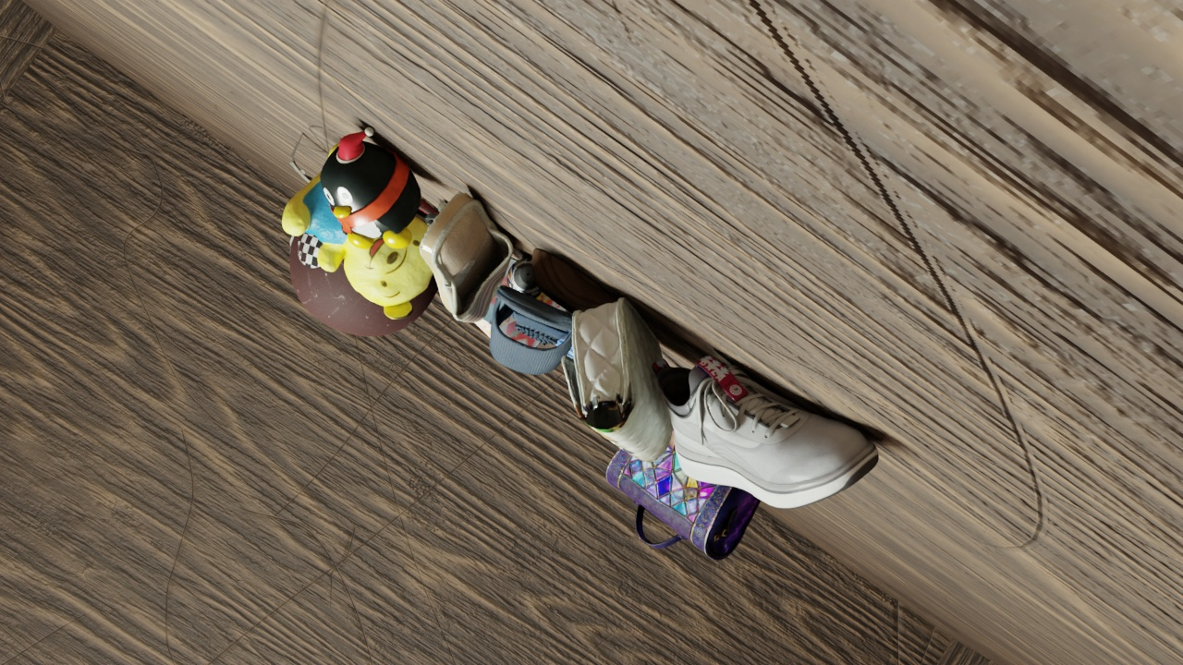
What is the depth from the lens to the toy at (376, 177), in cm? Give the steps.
Opposite edges: (348, 134), (400, 233)
Physical size across the view ~ 12.0 cm
Apparent size = sqrt((400 - 348)**2 + (233 - 134)**2) = 112 px
Focal length ~ 850 px
Depth = focal length * physical size / apparent size = 850 * 12.0 / 112 = 91.1 cm
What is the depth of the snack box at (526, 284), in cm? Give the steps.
Opposite edges: (472, 323), (534, 277)
Physical size across the view ~ 10.3 cm
Apparent size = sqrt((534 - 472)**2 + (323 - 277)**2) = 77 px
Depth = focal length * physical size / apparent size = 850 * 10.3 / 77 = 113.7 cm
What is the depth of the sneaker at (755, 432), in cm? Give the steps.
Opposite edges: (658, 374), (860, 479)
Physical size across the view ~ 21.3 cm
Apparent size = sqrt((860 - 658)**2 + (479 - 374)**2) = 228 px
Depth = focal length * physical size / apparent size = 850 * 21.3 / 228 = 79.4 cm
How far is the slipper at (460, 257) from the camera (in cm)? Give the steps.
Opposite edges: (428, 226), (489, 304)
Physical size across the view ~ 11.0 cm
Apparent size = sqrt((489 - 428)**2 + (304 - 226)**2) = 99 px
Depth = focal length * physical size / apparent size = 850 * 11.0 / 99 = 94.4 cm
